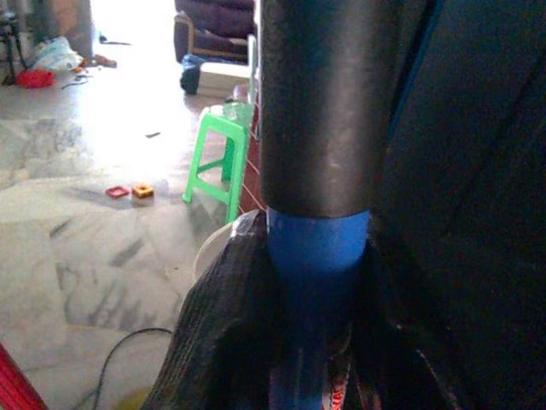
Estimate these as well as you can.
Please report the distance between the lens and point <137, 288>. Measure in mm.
Maybe 1027 mm.
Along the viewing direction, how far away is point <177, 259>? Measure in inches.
About 45.5 in from the camera.
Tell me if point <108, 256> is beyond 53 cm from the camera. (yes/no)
yes
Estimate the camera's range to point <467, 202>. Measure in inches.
About 19.7 in from the camera.
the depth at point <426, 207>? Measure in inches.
It's about 20.6 in away.
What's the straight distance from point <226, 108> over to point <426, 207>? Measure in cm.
Roughly 99.6 cm.
